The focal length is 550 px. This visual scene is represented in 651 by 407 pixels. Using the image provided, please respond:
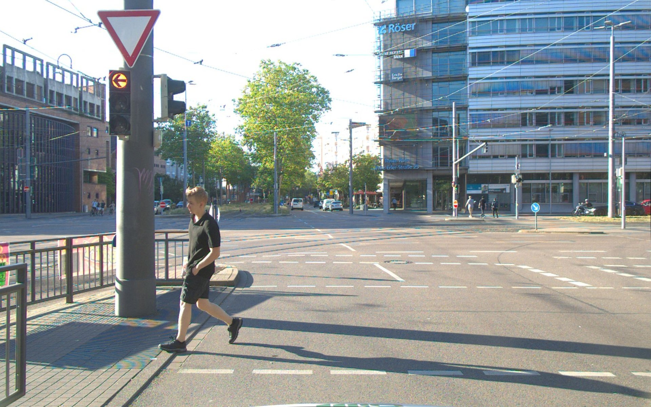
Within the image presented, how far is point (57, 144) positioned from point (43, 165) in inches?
550

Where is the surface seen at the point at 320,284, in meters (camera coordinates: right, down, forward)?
(-0.20, 1.51, 10.37)

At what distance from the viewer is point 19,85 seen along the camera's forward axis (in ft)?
247

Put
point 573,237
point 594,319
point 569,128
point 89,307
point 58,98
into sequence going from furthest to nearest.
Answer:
point 58,98 > point 569,128 > point 573,237 > point 89,307 > point 594,319

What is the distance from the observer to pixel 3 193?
6465 centimetres

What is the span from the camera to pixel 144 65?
7309 millimetres

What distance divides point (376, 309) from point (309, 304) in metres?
1.04

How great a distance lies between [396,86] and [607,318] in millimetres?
58788

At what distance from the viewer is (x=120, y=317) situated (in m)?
7.26

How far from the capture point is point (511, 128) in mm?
59771

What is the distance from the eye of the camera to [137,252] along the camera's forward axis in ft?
24.0

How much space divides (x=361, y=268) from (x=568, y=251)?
311 inches

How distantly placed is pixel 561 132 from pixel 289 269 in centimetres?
5401

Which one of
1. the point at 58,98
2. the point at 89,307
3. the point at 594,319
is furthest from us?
the point at 58,98

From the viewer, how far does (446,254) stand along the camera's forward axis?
16.1 m

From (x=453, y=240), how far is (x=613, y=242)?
5811mm

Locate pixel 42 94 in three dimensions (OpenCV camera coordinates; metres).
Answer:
(-39.33, -13.70, 74.57)

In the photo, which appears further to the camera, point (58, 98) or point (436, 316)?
point (58, 98)

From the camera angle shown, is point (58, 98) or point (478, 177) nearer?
point (478, 177)

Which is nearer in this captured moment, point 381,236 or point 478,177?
point 381,236

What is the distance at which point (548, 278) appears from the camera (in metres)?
11.4

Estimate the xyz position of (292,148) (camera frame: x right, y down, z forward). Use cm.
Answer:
(-548, -717, 7872)

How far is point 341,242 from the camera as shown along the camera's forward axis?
20814mm
